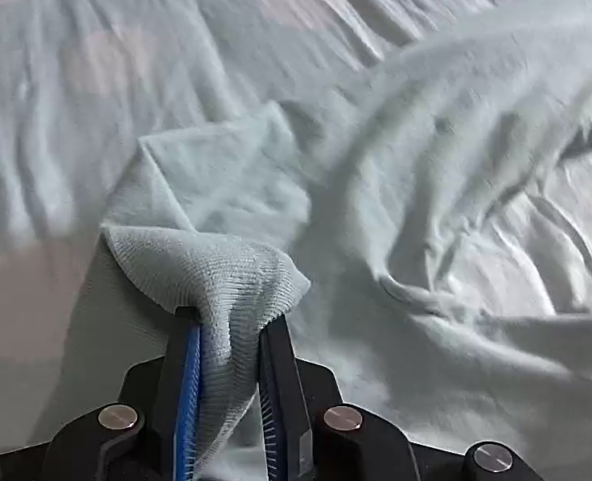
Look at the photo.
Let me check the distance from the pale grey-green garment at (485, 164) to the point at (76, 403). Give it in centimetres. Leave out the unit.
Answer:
21.1
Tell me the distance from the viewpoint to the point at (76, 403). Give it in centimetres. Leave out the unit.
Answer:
17.9
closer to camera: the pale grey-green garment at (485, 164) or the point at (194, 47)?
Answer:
pale grey-green garment at (485, 164)
